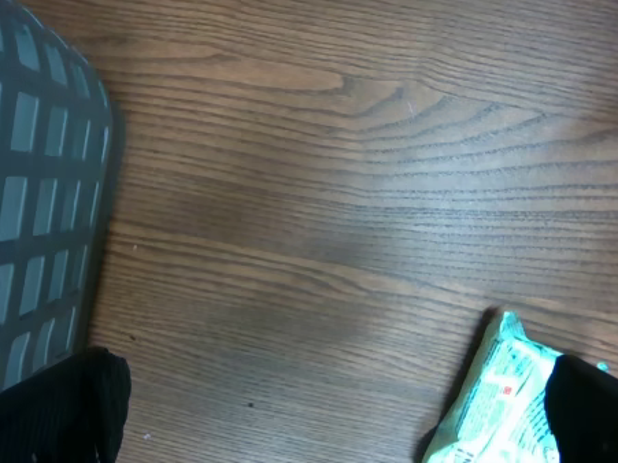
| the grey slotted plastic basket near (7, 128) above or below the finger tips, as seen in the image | above |
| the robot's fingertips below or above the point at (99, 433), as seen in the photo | above |
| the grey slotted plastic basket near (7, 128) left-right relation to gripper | left |
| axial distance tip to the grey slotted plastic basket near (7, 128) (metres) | 0.09 |
